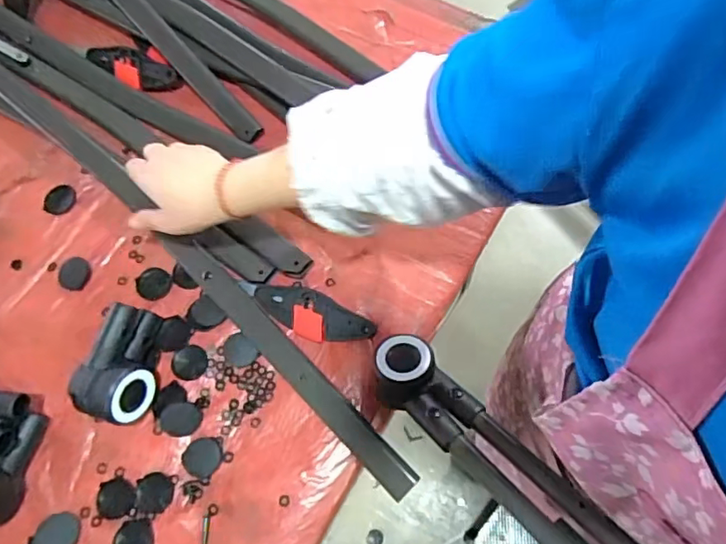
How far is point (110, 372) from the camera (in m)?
0.48
